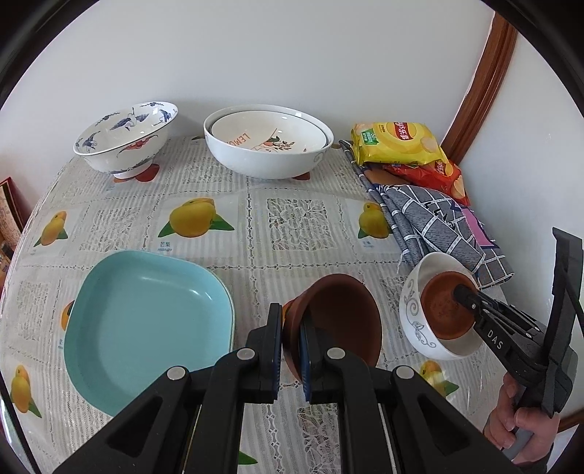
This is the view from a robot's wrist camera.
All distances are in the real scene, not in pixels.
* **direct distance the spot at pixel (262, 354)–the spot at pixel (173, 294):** 0.138 m
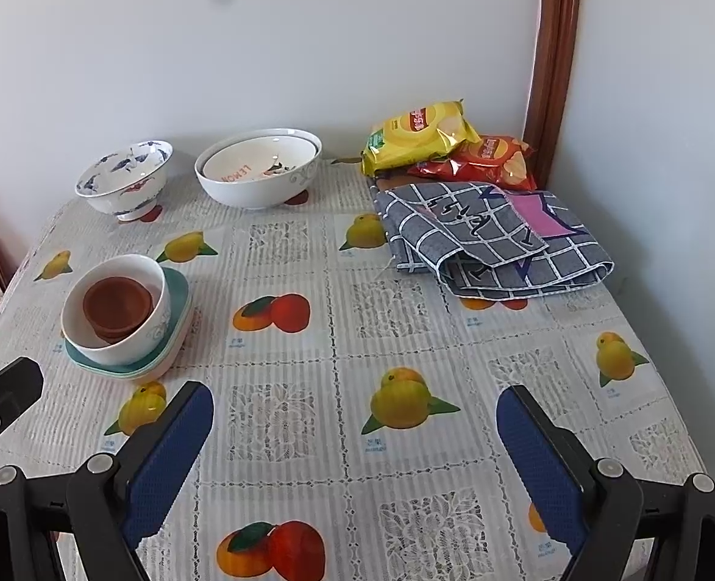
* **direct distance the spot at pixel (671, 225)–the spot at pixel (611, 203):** 0.137 m
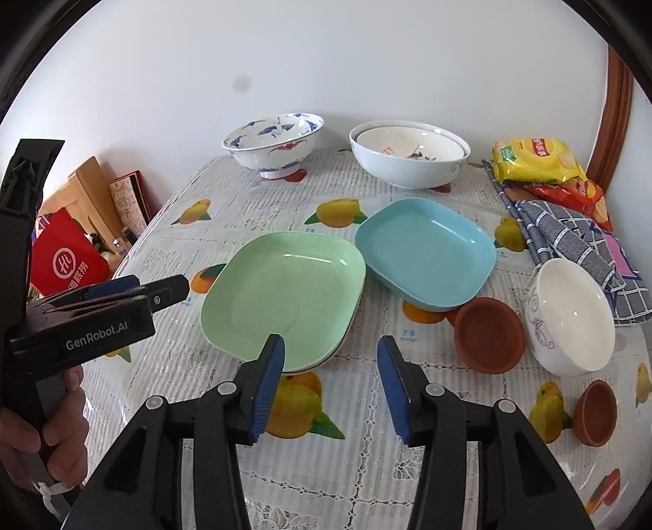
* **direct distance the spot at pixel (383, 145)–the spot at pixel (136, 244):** 0.478 m
